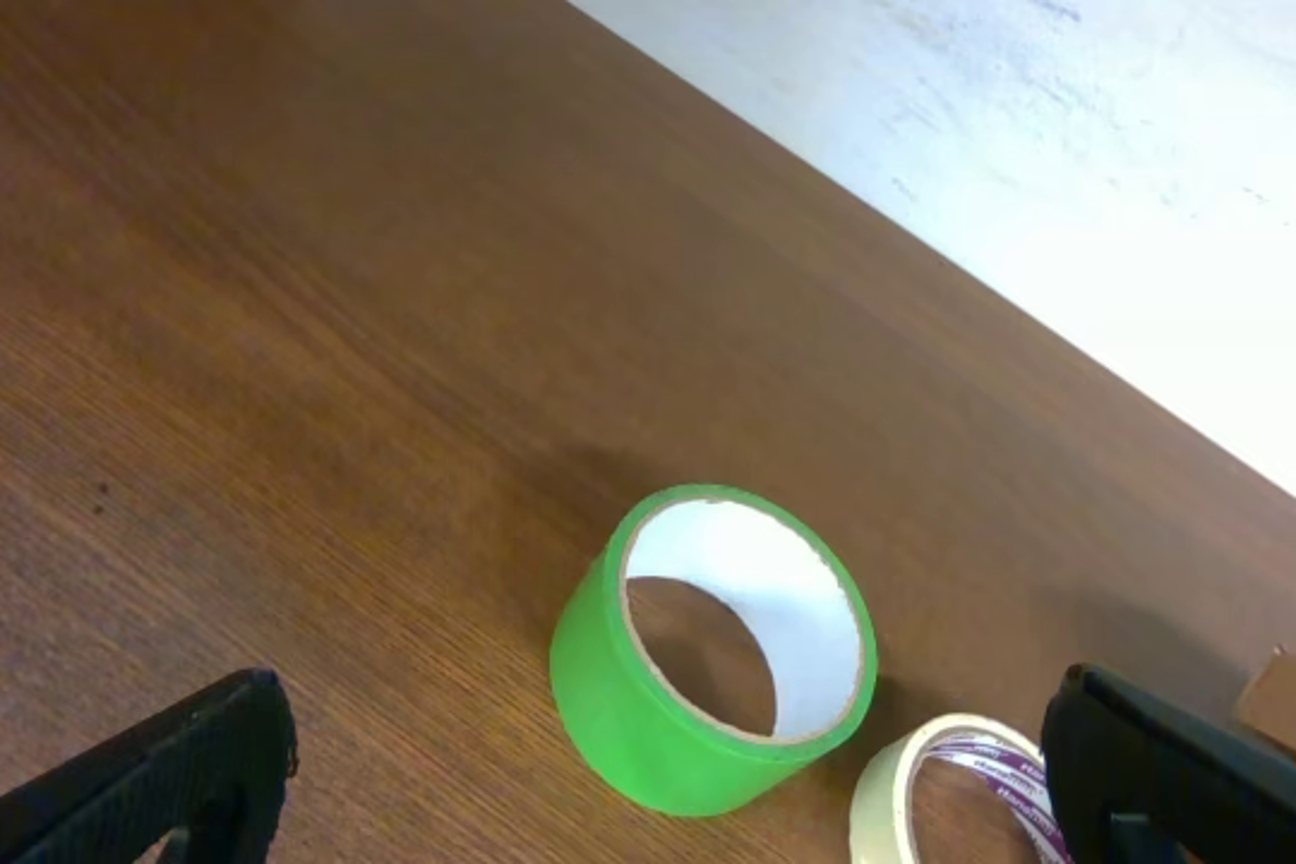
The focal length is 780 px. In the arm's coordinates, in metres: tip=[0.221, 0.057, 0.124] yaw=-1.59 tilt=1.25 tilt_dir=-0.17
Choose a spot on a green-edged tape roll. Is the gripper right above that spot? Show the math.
Green-edged tape roll: at (704, 536)
Where the gripper would land: below the image
Offset right in the image ≈ 0.058 m
Offset up in the image ≈ 0.116 m
Image right, in the arm's axes = (cos(yaw), sin(yaw)) = (cos(-1.59), sin(-1.59)) = (-0.019, -1.000)
Image up, in the arm's axes = (-sin(yaw), cos(yaw)) = (1.000, -0.019)
Move = offset right × image right + offset up × image up = 0.058 × (-0.019, -1.000) + 0.116 × (1.000, -0.019) = (0.115, -0.060) m
Target = tip + move = (0.221, 0.057) + (0.115, -0.060) = (0.336, -0.003) m
Length of the move = √(0.115² + (-0.060)²) = 0.130 m
Lined up (within 0.02 m)? 0.130 ≥ 0.02, so no
